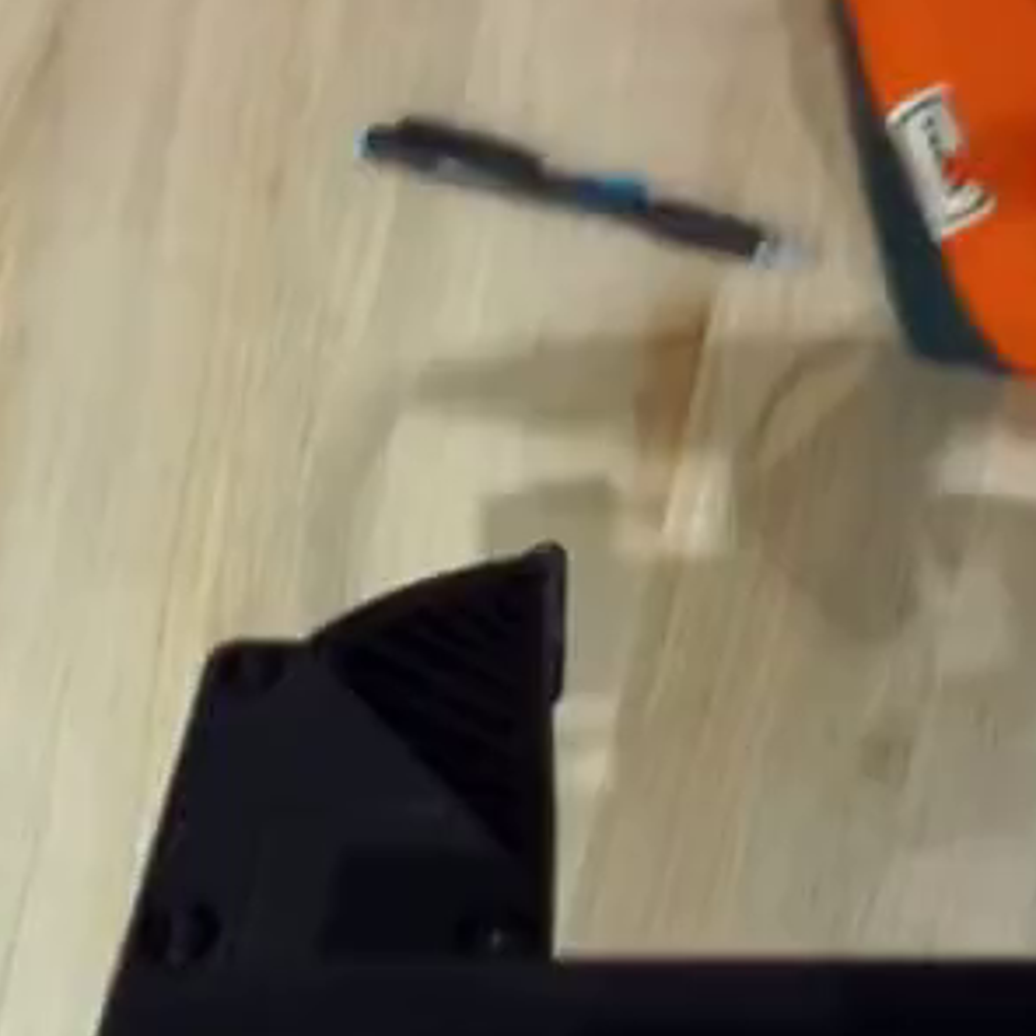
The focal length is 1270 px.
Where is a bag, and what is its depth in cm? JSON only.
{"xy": [1034, 124], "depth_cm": 31.2}
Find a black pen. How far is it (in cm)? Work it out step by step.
Position in the image: (561, 187)
Opposite edges: (367, 130), (793, 257)
Size in pixels = √((793 - 367)² + (257 - 130)²) = 445 px
Physical size ≈ 13.8 cm
Distance = focal length × physical size / size in pixels = 1270 × 13.8 / 445 = 39.4 cm
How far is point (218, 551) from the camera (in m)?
0.42
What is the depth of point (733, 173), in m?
0.39
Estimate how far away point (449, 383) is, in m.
0.41
